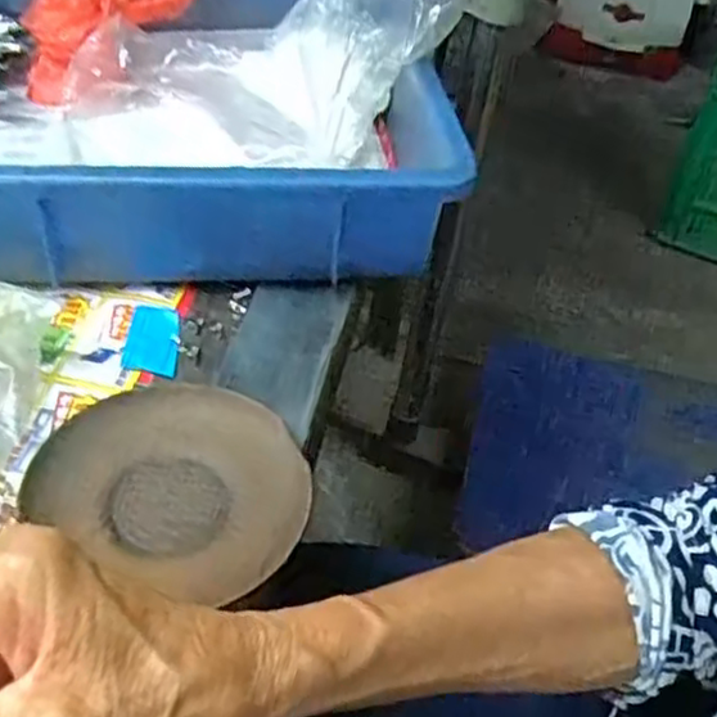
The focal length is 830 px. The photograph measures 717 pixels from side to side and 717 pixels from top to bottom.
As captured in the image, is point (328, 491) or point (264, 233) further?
point (328, 491)

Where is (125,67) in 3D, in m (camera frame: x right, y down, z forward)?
(-0.164, -0.205, 0.581)

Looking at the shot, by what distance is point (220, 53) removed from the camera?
613 millimetres

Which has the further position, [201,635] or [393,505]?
[393,505]

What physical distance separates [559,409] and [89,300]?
2.980 feet

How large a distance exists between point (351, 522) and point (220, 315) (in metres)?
0.795

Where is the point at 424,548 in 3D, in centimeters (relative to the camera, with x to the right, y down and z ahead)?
(9.7, 28.0, 123.8)

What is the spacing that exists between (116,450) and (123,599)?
0.539ft

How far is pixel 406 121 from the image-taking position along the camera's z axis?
550 millimetres

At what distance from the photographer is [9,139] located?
1.849 ft

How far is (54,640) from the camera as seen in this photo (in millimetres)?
199

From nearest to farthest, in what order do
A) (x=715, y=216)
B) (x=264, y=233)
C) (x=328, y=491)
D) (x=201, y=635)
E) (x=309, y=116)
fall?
(x=201, y=635), (x=264, y=233), (x=309, y=116), (x=328, y=491), (x=715, y=216)

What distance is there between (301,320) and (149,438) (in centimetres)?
11.1

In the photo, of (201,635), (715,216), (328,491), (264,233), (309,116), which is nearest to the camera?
(201,635)

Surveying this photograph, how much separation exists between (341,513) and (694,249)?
3.489 feet

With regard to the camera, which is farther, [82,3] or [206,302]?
[82,3]

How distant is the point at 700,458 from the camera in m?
1.222

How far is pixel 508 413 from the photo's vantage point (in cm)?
122.7

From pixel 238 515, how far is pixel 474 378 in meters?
0.976

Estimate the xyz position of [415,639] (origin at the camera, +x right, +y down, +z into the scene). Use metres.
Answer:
(0.017, 0.086, 0.256)

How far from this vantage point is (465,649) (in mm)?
270

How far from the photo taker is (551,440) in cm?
121.5

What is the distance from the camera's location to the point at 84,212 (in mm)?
409
